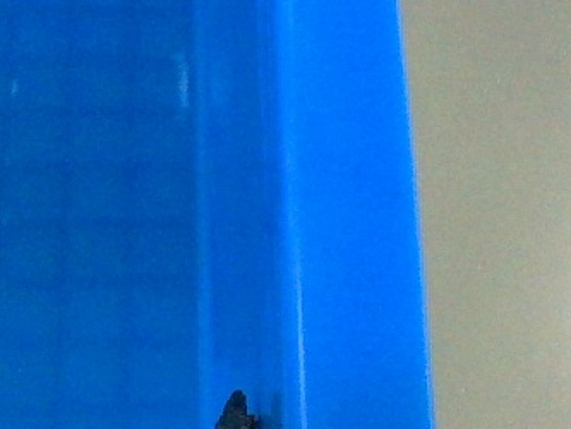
Input: Give the depth of the surface at (42, 69) relative to the camera. Give it in millimetres. Reply in plain English.
Output: Roughly 242 millimetres.
Input: Looking at this photo, is the surface at (311, 416) or the surface at (168, 117) farther from where the picture was taken? Reply in plain English.
Output: My answer is the surface at (168, 117).
Input: Where along the depth axis is the surface at (134, 314), counting from the camera, in millimetres? Reply in plain English.
Output: Close to 223 millimetres.
Input: Quick sanity check: the surface at (48, 163) more than 460 millimetres out from the camera?
Output: Nope
Input: Please report the distance between the lens and the surface at (340, 388). Give it in millimetres. Reply in plain English.
Output: 73 millimetres from the camera.
Input: Next, the distance between the surface at (340, 388) and the surface at (311, 416). Give it in millimetres. Reply in plain English.
Output: Around 4 millimetres, point to point.
Input: What is the true 3D distance from the surface at (168, 117) to the surface at (105, 230), in millimetres? Reply in plain English.
Output: Roughly 47 millimetres.
Input: Find the depth of the surface at (105, 230). Give it in millimetres. Reply in plain English.
Output: Approximately 230 millimetres.
